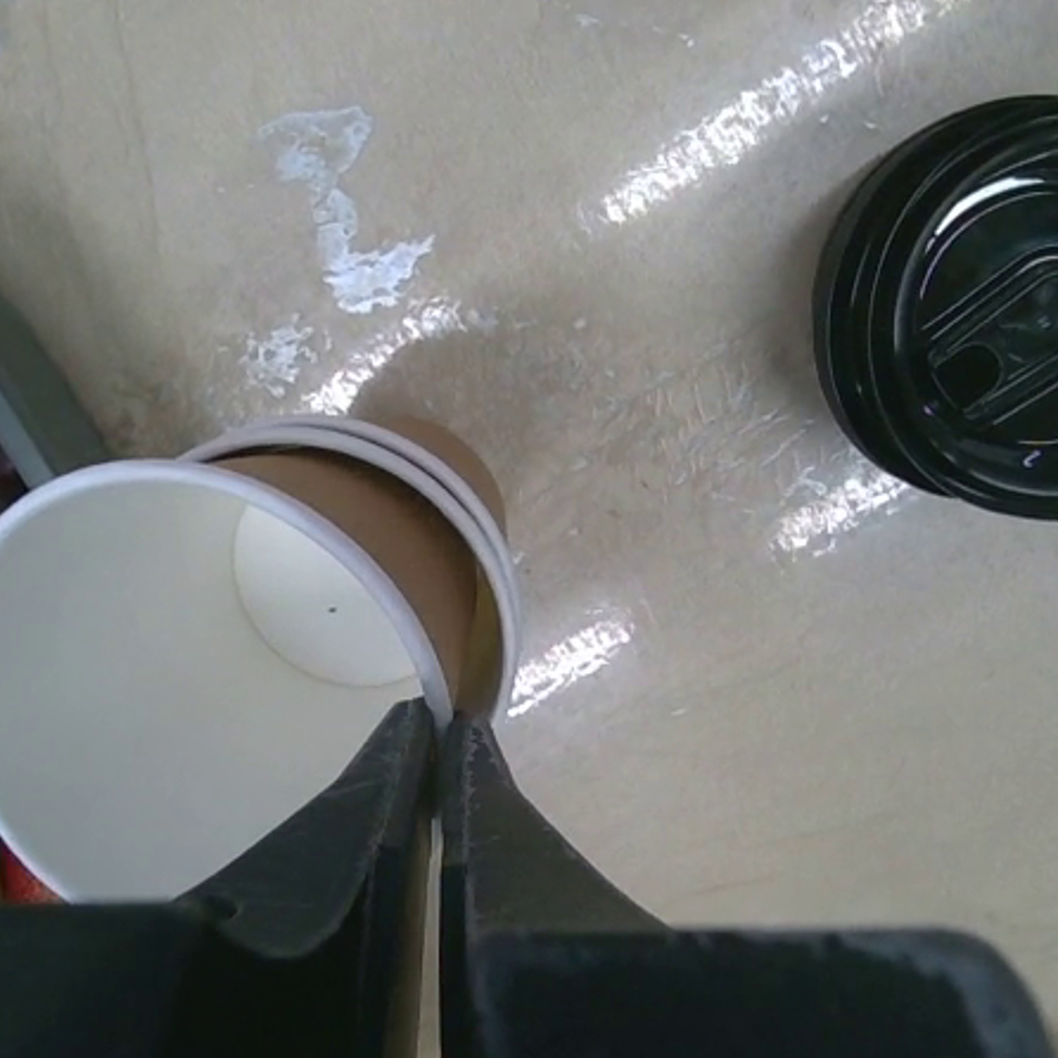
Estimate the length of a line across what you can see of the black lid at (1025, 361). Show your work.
True size ≈ 8.9 cm
Edges: (1025, 100), (1025, 513)
Apparent size = 513 - 100 = 413 px
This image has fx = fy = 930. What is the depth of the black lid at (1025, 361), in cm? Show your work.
Distance from the camera = focal length · true size / apparent size = 930 · 8.9 / 413 = 20.0 cm
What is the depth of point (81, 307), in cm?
28.2
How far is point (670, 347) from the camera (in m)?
0.267
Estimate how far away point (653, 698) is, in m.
0.300
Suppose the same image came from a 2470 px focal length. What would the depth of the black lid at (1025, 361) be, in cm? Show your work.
Distance from the camera = focal length · true size / apparent size = 2470 · 8.9 / 413 = 53.2 cm
